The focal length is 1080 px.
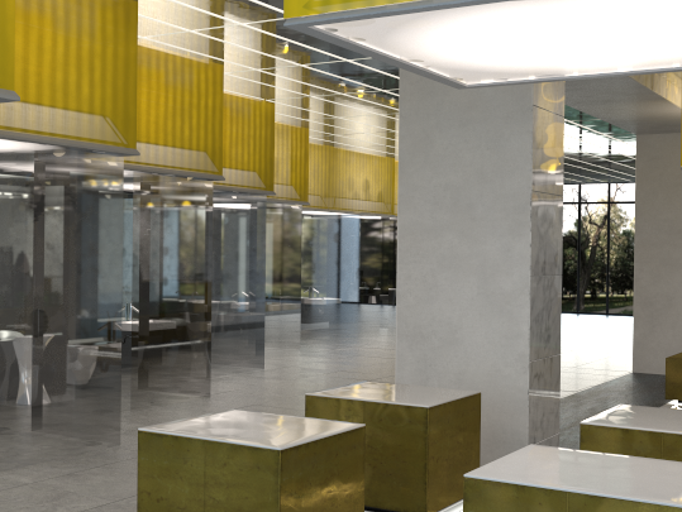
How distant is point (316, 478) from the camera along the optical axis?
865 centimetres

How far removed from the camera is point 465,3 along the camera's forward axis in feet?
22.8

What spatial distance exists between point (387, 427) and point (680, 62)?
4.16 meters

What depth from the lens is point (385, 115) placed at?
2707 cm

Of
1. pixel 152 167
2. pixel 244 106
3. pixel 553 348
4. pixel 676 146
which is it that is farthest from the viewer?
pixel 676 146

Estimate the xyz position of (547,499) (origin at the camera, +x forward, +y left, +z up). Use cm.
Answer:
(732, -123, -153)

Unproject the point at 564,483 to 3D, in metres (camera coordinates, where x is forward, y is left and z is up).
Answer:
(7.44, -1.36, -1.45)

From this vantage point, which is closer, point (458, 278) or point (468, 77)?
point (468, 77)

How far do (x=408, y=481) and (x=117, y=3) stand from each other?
23.1 ft

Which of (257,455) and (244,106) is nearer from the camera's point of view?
(257,455)

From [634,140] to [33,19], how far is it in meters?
24.3

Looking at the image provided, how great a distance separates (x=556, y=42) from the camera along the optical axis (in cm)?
845

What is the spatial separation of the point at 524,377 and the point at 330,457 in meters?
5.20

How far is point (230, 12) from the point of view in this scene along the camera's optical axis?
49.1 ft

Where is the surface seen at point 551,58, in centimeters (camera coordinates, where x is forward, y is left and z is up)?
(914, -158, 155)

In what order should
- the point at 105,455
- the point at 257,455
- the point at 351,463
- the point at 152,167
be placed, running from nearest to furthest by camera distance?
the point at 257,455 < the point at 351,463 < the point at 105,455 < the point at 152,167

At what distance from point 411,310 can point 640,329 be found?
13.8m

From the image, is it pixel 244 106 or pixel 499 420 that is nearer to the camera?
pixel 499 420

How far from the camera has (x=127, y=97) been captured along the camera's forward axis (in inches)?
549

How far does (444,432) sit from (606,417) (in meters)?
1.49

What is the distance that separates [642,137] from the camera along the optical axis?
2675 centimetres

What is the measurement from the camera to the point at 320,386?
2155cm

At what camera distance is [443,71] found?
379 inches
